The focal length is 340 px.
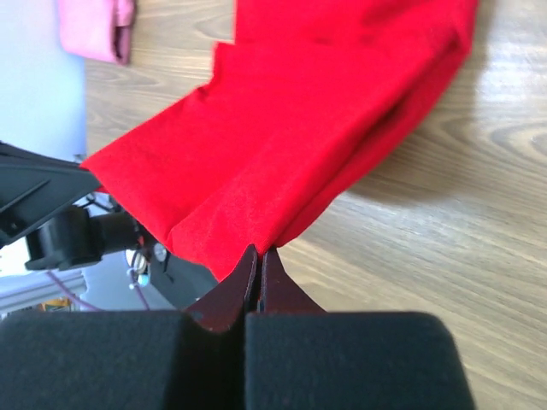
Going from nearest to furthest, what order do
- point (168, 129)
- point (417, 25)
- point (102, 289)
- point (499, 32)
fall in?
point (499, 32) → point (417, 25) → point (168, 129) → point (102, 289)

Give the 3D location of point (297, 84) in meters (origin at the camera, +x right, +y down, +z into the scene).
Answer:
(0.017, -0.100, 0.274)

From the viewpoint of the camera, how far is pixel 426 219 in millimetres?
237

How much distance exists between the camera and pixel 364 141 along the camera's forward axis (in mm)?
212

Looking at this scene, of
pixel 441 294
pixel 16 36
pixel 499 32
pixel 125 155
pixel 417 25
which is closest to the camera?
pixel 499 32

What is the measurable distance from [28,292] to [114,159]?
615 mm

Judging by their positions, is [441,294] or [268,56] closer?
[441,294]

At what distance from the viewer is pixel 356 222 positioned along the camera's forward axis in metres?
0.275

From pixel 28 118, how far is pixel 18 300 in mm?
363

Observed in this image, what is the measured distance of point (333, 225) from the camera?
291 millimetres

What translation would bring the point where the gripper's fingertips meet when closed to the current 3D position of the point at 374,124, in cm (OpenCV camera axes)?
(6.8, -7.2, 6.2)

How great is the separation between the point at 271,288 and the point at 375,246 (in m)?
0.191

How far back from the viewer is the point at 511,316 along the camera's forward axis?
210 millimetres

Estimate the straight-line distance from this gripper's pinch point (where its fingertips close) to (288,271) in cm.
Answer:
19.3

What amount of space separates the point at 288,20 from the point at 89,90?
19.48 inches

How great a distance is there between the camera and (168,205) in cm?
22.7

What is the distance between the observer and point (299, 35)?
272 mm

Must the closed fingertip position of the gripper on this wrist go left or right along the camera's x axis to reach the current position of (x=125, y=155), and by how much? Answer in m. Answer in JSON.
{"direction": "left", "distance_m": 0.110}

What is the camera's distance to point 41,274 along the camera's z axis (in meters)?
0.718

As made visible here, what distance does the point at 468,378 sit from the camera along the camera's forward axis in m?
0.232

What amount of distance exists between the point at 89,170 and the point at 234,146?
11.1cm

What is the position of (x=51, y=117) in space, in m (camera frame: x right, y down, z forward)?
(-0.444, -0.177, 0.657)

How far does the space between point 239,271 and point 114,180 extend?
177mm

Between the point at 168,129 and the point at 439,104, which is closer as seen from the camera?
the point at 439,104

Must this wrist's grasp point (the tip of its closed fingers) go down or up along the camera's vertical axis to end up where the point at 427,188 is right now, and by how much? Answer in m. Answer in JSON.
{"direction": "up", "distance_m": 0.033}

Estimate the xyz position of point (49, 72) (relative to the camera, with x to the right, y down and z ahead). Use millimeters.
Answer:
(-430, -255, 628)

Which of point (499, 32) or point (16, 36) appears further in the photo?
point (16, 36)
